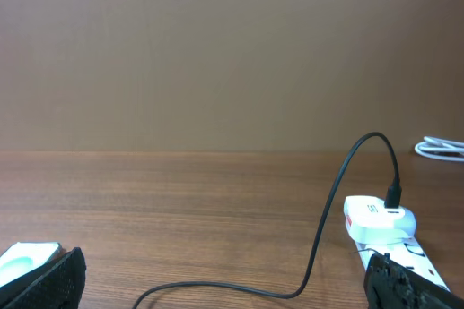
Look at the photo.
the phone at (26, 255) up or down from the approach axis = down
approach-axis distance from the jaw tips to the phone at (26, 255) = 204mm
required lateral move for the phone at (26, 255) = left
